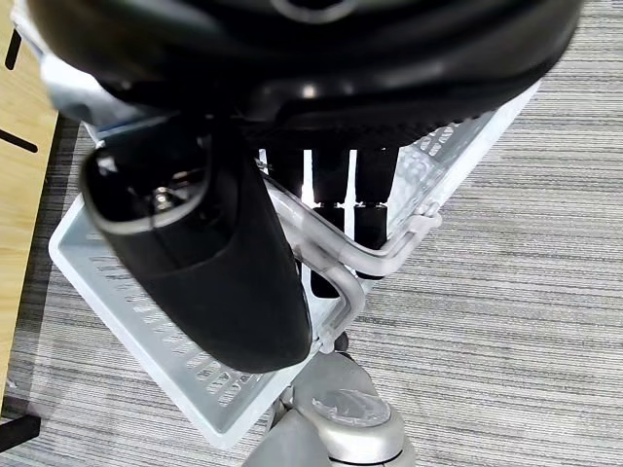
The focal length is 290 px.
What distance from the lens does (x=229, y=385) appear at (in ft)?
0.944

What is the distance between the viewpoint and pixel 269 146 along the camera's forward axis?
3.15 inches

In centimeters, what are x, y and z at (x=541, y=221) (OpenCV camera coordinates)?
(41.3, -3.8, 52.2)

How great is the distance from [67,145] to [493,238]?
0.910m

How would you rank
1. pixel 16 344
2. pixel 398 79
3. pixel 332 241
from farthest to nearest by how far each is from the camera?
pixel 16 344, pixel 332 241, pixel 398 79

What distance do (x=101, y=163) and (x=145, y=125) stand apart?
0.034ft

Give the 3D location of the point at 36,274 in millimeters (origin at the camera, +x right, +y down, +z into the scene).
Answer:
(-631, 74, 674)

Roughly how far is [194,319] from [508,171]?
63.6cm

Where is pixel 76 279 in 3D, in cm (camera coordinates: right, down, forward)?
(-23.4, 3.7, 29.4)

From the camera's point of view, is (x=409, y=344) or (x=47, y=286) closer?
(x=409, y=344)

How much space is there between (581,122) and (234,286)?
732mm

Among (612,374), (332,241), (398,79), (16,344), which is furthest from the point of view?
(16,344)

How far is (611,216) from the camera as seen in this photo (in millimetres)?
503

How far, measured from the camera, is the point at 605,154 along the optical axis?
51.7cm

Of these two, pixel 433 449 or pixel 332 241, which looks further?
pixel 433 449

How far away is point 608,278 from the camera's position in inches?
19.40

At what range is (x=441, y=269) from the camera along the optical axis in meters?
0.540

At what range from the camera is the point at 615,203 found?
505 mm

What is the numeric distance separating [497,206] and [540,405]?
344mm

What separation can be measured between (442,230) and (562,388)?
12.79 inches

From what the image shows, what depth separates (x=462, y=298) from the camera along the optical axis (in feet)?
1.731

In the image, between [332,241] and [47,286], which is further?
[47,286]

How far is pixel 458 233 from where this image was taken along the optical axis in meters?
0.543
